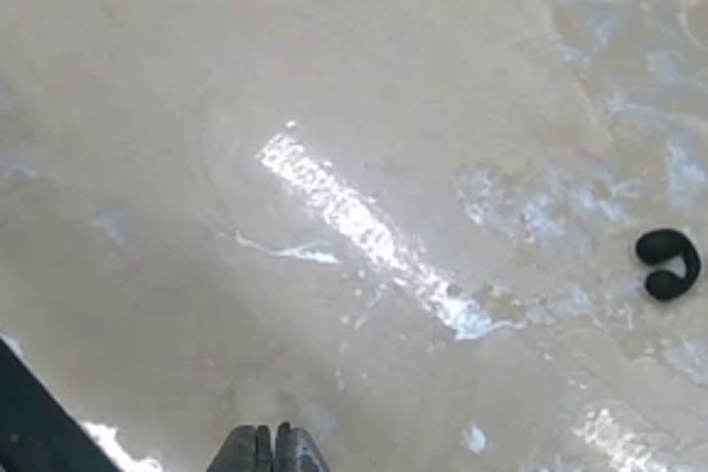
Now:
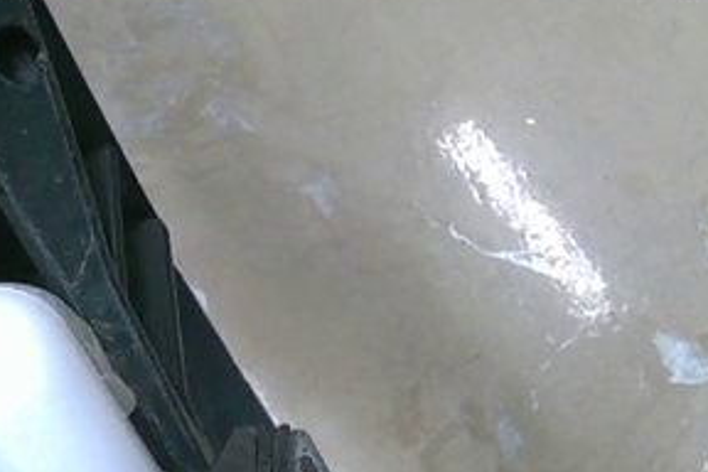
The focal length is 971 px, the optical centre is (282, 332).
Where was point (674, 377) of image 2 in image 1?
[459, 334]
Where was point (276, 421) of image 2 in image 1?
[105, 449]
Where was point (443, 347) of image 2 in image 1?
[249, 348]
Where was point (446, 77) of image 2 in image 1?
[210, 97]
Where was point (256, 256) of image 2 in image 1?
[61, 296]
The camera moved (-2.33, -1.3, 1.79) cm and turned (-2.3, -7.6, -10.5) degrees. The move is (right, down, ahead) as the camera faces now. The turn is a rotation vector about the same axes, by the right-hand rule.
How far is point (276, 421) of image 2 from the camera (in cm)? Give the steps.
Same point in image 1: (105, 449)
Lens distortion: small
Without the rotation = (105, 449) rotated by (2.3, 7.6, 10.5) degrees = (221, 386)
Disparity in x = 221 - 276 = -55 px
Pixels from centre = 221 - 282 = -61 px
Depth = (focal length · move right - pixels from centre · move ahead) / disparity = (971 · (-2.33) - (-61) · 1.79) / (-55) = (-2262.43 - (-109.19)) / (-55) = -2153.24 / (-55) = 39.1 cm
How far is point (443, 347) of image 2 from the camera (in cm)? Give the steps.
Same point in image 1: (249, 348)
Lens distortion: small
Without the rotation = (249, 348) rotated by (2.3, 7.6, 10.5) degrees = (379, 315)
Disparity in x = 379 - 443 = -64 px
Pixels from centre = 379 - 282 = 97 px
Depth = (focal length · move right - pixels from centre · move ahead) / disparity = (971 · (-2.33) - 97 · 1.79) / (-64) = (-2262.43 - 173.63) / (-64) = -2436.06 / (-64) = 38.1 cm
